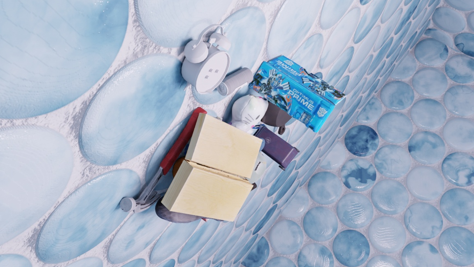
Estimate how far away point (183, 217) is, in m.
1.075
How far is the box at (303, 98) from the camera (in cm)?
108.1
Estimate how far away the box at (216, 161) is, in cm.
100.7
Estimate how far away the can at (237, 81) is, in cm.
98.3
